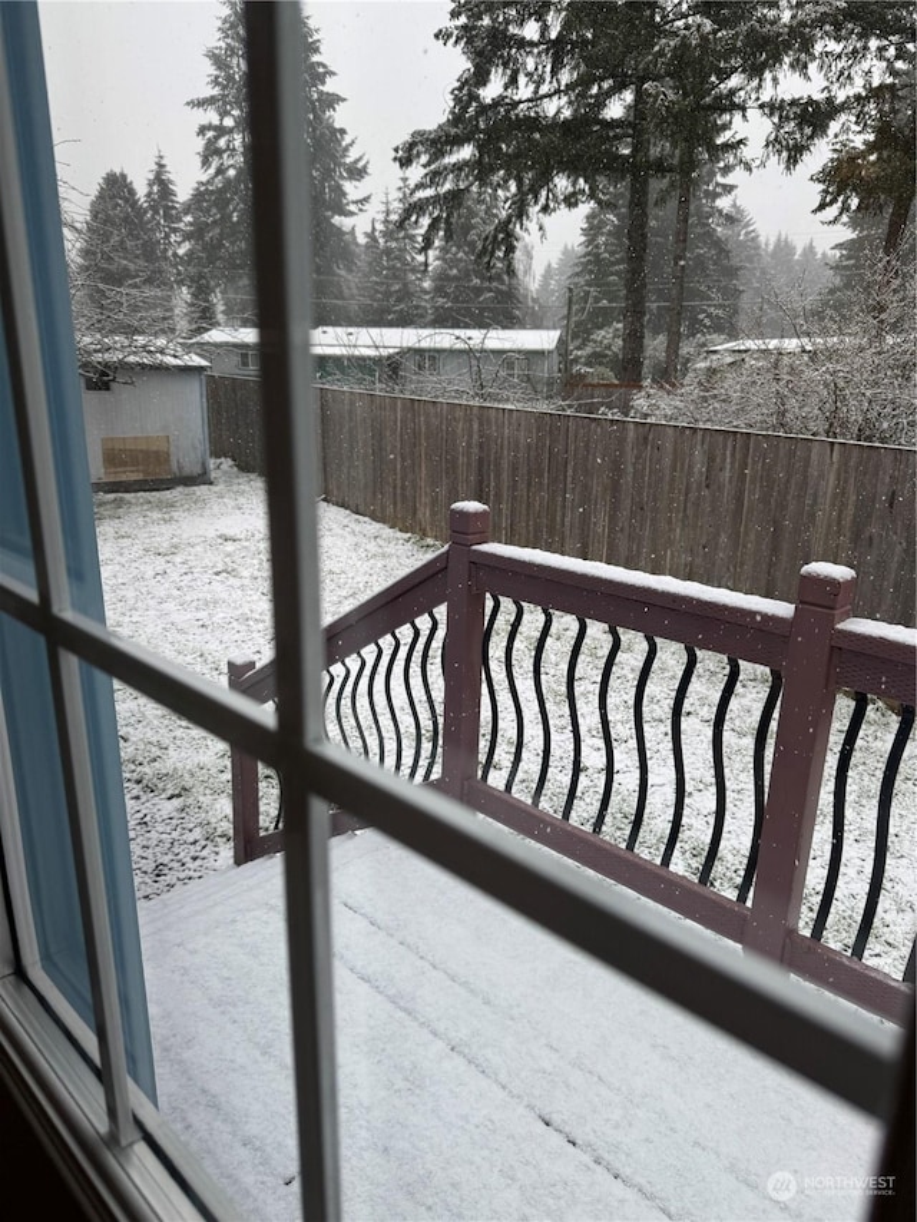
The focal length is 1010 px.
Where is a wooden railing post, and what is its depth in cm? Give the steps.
Position in the image: (798, 757)
Edge pixels: (767, 954), (827, 565)
Size in the image = sqrt((827 - 767)^2 + (954 - 565)^2) = 394 px
Physical size: about 101.4 cm
Depth = focal length * physical size / size in the image = 1010 * 101.4 / 394 = 259.9 cm
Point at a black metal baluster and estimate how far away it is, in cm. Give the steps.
Position in the image: (840, 812)
Edge pixels: (820, 939), (860, 692)
Size in the image = sqrt((860 - 820)^2 + (939 - 692)^2) = 250 px
Physical size: about 65.1 cm
Depth = focal length * physical size / size in the image = 1010 * 65.1 / 250 = 263.0 cm
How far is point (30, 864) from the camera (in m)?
1.65
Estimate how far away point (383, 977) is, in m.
2.49
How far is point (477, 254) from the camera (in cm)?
396.3
